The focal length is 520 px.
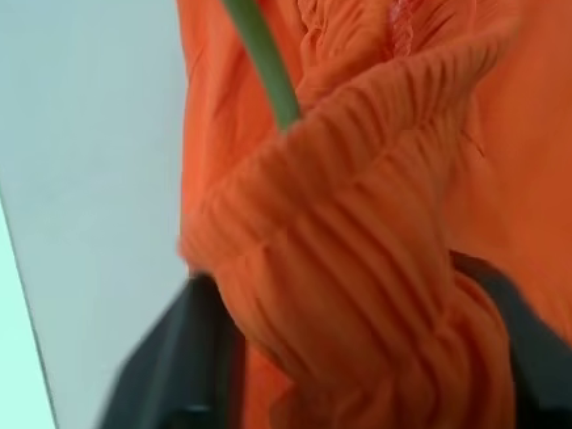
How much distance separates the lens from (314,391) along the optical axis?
0.067 meters

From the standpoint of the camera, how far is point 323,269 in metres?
0.061

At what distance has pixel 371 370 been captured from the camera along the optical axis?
0.064 meters

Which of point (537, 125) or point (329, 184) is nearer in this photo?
point (329, 184)

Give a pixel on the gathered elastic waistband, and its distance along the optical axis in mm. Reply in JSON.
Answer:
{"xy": [366, 301], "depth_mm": 61}

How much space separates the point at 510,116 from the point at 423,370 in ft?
0.587

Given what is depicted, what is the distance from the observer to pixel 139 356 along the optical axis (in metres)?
0.066

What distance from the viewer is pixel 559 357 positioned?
0.062 m

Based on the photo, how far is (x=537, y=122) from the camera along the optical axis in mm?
213

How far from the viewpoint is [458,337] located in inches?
2.53

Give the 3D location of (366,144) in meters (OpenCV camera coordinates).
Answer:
(0.010, -0.008, 0.062)

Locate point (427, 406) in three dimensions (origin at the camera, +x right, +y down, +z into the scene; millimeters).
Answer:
(18, 24, 63)

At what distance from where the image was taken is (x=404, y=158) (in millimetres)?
64

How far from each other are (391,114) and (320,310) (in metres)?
0.025

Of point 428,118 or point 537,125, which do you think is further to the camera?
point 537,125

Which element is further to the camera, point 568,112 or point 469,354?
point 568,112

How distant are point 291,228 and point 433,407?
0.029 metres
